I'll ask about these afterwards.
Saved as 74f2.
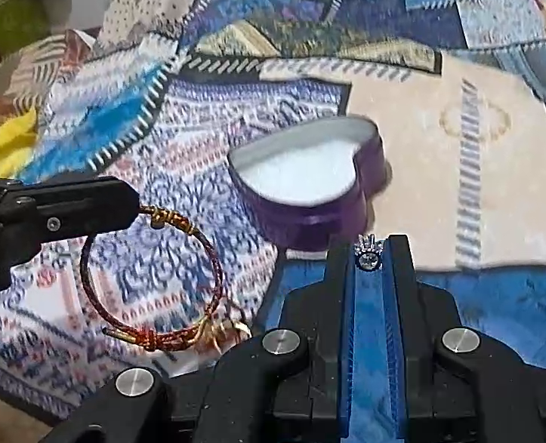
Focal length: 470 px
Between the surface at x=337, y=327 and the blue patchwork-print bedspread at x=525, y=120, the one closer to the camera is the surface at x=337, y=327.
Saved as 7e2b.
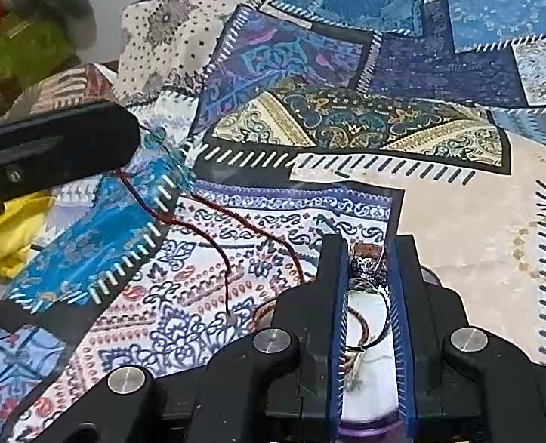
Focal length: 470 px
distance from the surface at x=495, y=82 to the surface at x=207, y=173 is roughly thirty-nine centimetres
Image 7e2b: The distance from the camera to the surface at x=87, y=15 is one hundred sixty-seven centimetres.
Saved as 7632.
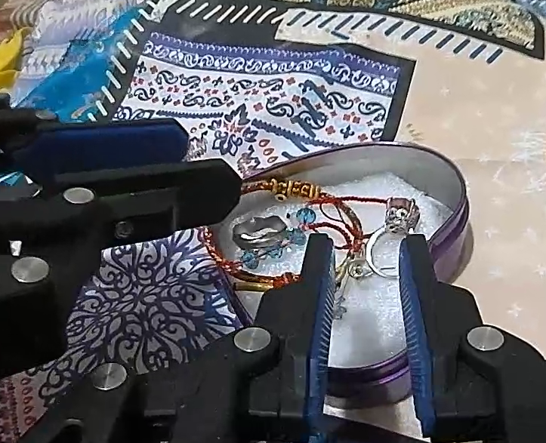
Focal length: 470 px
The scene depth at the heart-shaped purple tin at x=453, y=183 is seventeen centimetres.
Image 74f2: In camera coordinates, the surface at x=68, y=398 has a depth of twenty-one centimetres.
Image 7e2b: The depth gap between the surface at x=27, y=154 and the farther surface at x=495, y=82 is forty-two centimetres.
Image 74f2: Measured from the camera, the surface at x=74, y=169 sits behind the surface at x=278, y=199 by ten centimetres.
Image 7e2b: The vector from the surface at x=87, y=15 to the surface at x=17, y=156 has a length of one hundred eighty-nine centimetres.
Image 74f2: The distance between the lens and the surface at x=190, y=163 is thirty-six centimetres.
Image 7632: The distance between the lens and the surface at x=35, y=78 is fifty centimetres.
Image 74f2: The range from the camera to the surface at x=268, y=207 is twenty-six centimetres.
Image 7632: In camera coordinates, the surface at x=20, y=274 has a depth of seven centimetres.
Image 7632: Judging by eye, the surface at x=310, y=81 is twenty-four centimetres from the camera.
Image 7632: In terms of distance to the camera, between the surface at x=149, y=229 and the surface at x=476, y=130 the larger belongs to the surface at x=476, y=130.
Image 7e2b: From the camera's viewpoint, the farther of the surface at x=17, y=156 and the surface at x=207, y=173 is the surface at x=207, y=173.
